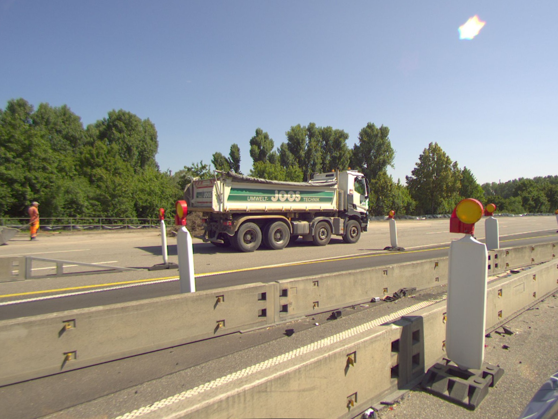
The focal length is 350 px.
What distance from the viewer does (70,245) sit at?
1432 cm

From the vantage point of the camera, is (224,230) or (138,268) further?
(224,230)

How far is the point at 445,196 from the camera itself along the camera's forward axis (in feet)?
195

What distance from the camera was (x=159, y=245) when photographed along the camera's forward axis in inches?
560

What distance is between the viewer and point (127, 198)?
3133 cm

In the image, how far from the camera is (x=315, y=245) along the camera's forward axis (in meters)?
14.7

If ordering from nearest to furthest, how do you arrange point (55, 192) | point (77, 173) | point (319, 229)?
point (319, 229)
point (55, 192)
point (77, 173)

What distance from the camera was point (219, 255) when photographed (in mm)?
11631

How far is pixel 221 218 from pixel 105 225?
62.0ft

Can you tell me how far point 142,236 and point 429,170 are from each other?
49937 millimetres

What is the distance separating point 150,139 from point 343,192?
59607mm

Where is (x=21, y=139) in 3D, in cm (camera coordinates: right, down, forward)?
(-1971, -516, 2678)

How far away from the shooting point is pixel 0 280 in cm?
752

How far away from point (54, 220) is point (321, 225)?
70.6ft

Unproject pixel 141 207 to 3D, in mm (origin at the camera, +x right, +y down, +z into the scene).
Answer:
(-12952, -206, 32908)

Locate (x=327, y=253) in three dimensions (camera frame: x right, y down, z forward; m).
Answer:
(1.74, 1.50, 12.23)

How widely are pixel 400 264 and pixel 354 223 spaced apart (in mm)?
6875

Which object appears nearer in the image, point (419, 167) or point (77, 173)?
point (77, 173)

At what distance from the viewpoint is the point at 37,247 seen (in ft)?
45.0

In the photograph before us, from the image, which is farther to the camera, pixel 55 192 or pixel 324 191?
pixel 55 192

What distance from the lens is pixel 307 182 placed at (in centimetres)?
1685

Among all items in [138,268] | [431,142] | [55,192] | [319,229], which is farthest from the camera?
[431,142]

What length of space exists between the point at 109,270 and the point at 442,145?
58.6 meters
